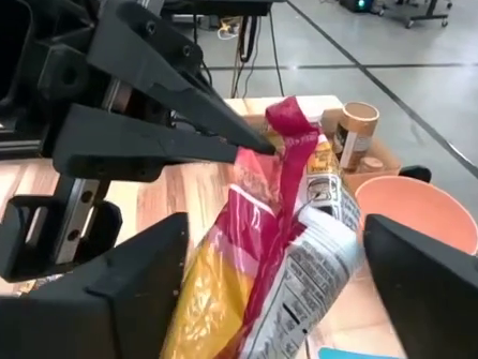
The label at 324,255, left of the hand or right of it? Looks like right.
